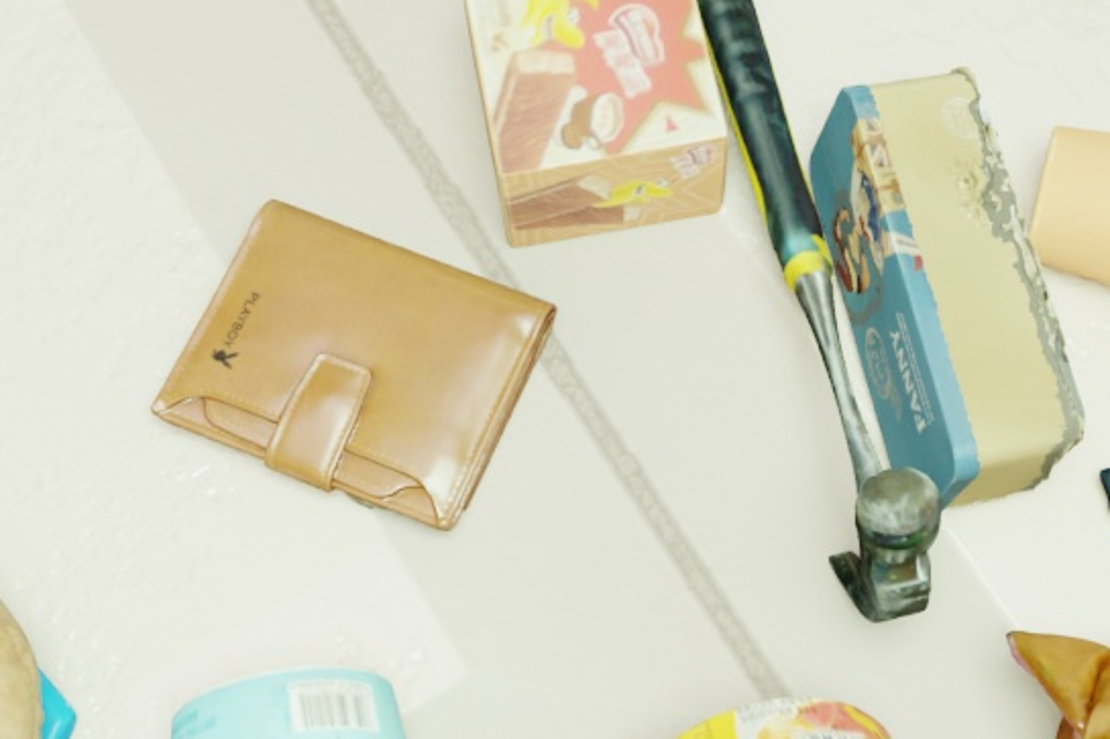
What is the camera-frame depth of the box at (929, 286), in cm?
75.3
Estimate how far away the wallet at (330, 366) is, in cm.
75.9
